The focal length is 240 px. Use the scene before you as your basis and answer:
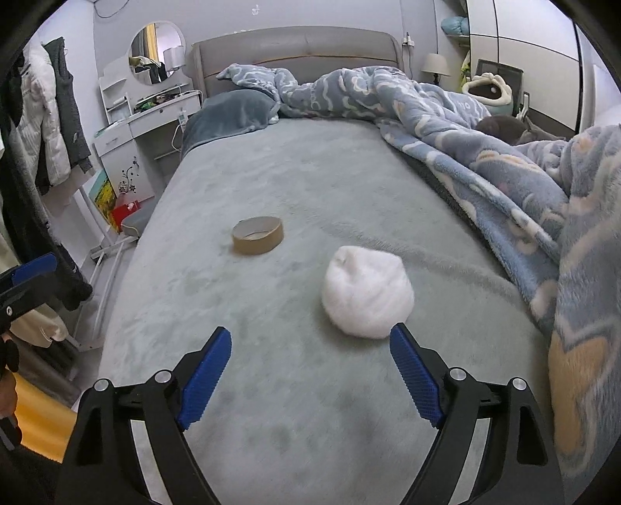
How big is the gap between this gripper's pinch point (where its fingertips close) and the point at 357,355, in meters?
0.053

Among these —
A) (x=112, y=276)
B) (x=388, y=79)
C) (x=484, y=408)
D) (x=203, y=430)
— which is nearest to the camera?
(x=484, y=408)

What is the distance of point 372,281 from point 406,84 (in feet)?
2.019

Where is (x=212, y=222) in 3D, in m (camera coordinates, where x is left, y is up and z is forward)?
(0.134, 0.054, 0.307)

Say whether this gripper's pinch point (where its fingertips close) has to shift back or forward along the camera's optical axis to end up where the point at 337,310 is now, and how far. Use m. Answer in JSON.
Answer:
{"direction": "forward", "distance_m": 0.029}

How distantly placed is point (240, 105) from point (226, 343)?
3.141 ft

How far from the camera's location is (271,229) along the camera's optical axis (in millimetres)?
250

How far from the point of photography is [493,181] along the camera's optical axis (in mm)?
232

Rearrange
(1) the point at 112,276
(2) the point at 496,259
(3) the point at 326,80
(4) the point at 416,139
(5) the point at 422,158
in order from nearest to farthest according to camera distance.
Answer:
1. (2) the point at 496,259
2. (5) the point at 422,158
3. (4) the point at 416,139
4. (3) the point at 326,80
5. (1) the point at 112,276

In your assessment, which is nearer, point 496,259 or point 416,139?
point 496,259

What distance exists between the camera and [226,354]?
0.344 feet

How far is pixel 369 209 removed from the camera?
0.966 ft

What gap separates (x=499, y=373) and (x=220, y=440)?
0.678ft

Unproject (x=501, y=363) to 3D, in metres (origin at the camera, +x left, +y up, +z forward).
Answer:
(-0.150, -0.080, 0.128)

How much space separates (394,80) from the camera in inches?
19.39

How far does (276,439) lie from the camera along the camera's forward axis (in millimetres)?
118

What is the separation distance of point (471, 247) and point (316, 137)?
50.2cm

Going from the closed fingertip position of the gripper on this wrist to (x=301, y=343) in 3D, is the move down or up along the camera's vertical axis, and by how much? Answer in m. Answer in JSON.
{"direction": "down", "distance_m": 0.024}

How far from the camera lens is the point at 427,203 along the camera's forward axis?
11.74 inches

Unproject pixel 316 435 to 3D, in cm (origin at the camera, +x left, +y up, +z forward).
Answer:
(-0.4, -10.8, 11.9)

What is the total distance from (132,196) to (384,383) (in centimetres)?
179.0

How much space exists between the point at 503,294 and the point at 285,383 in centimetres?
21.0

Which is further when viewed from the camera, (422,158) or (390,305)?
(422,158)

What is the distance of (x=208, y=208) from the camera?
340 millimetres

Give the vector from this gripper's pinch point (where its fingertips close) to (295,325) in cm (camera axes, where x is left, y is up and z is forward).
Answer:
(1.3, -1.4, 5.3)

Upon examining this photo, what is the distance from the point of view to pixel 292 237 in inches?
10.46
